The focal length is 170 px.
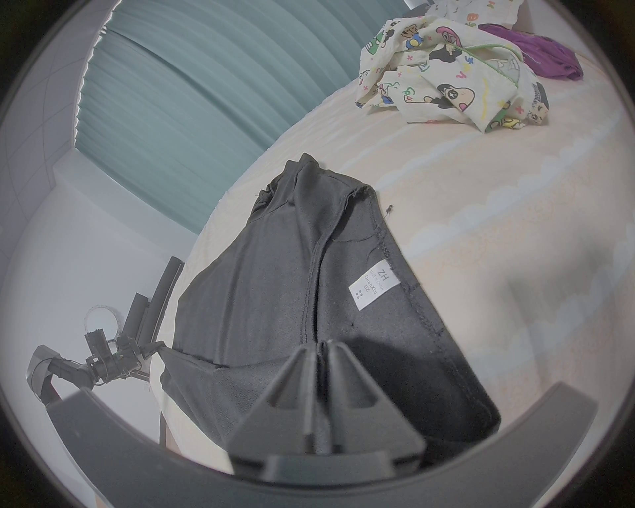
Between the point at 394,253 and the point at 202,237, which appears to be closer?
the point at 394,253

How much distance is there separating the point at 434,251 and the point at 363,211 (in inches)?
2.61

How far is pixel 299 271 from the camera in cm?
16.0

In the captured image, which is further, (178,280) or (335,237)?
(178,280)

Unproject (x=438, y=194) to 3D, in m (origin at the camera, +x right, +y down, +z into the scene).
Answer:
(0.087, -0.043, 0.105)

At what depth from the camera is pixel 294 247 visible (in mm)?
185

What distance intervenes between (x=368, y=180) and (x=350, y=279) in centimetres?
10.7

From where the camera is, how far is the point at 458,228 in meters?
0.086

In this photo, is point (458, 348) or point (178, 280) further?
point (178, 280)

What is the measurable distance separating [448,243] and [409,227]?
0.095ft

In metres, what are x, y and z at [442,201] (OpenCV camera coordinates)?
(0.087, -0.036, 0.101)

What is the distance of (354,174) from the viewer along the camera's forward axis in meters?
0.185

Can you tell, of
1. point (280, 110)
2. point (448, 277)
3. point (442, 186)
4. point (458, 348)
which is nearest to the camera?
point (458, 348)

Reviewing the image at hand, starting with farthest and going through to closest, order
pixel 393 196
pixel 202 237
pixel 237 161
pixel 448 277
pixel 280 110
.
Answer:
pixel 237 161
pixel 280 110
pixel 202 237
pixel 393 196
pixel 448 277

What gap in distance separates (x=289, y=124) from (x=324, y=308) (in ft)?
5.053

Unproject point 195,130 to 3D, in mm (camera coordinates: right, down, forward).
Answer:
(-1084, -1100, 1120)

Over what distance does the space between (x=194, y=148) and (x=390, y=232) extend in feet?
6.365

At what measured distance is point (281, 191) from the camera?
0.282m

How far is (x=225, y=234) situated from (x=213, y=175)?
1.534m

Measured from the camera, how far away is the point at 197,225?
6.913ft

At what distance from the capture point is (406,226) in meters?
0.112

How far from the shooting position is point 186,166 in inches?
54.78

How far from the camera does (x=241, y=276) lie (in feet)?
0.772
